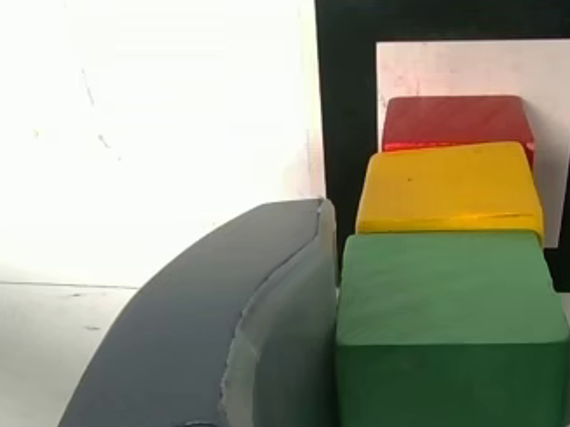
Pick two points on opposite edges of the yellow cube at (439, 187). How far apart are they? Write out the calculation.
Physical span ≈ 3.9 cm
Edges: (364, 184), (537, 191)
Span in the image = sqrt((537 - 364)^2 + (191 - 184)^2) = 173 px
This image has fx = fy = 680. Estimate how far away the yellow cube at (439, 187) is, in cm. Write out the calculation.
Depth = focal length * physical span / span in the image = 680 * 3.9 / 173 = 15.3 cm
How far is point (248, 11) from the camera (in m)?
0.205
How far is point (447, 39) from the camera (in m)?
0.202
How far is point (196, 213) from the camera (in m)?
0.245
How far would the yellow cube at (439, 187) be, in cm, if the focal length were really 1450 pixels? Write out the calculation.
Depth = focal length * physical span / span in the image = 1450 * 3.9 / 173 = 32.7 cm
